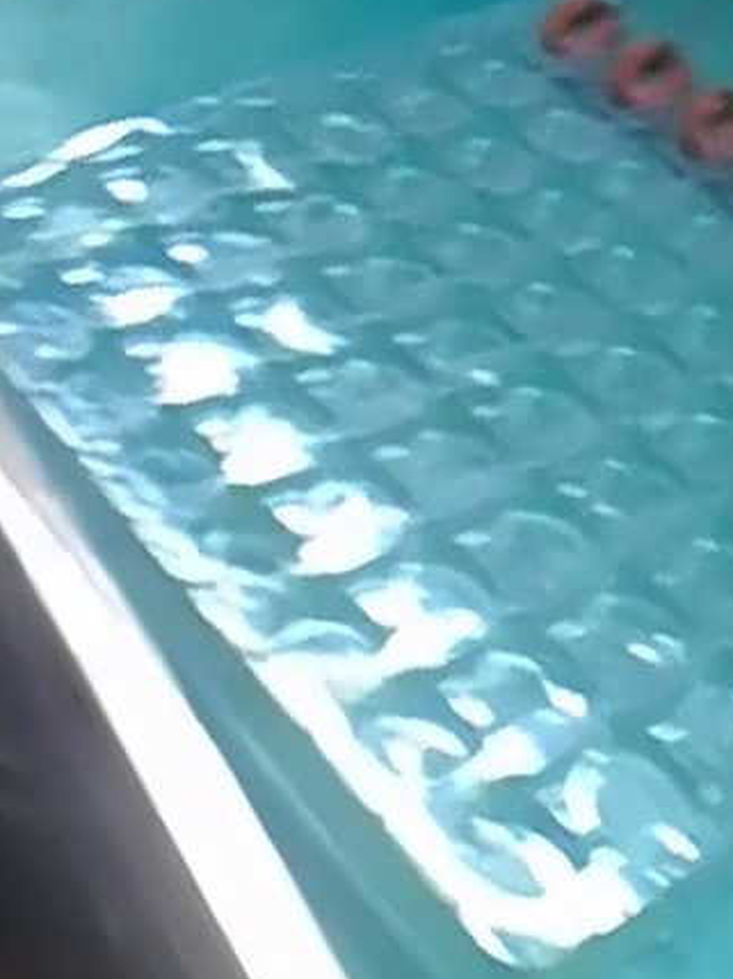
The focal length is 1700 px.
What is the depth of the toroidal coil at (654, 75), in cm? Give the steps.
Edges: (608, 78), (691, 78)
True span ≈ 2.9 cm
Span in the image = 691 - 608 = 83 px
Distance = focal length · true span / span in the image = 1700 · 2.9 / 83 = 59.4 cm
